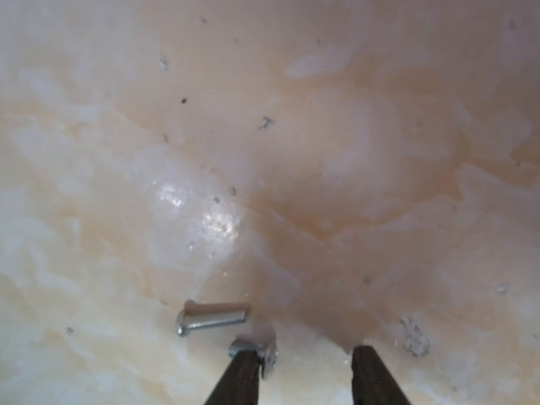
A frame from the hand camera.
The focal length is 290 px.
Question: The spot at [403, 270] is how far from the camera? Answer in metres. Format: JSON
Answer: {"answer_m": 0.090}

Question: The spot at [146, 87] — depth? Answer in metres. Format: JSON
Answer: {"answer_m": 0.085}

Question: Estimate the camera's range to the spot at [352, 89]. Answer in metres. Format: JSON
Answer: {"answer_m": 0.079}

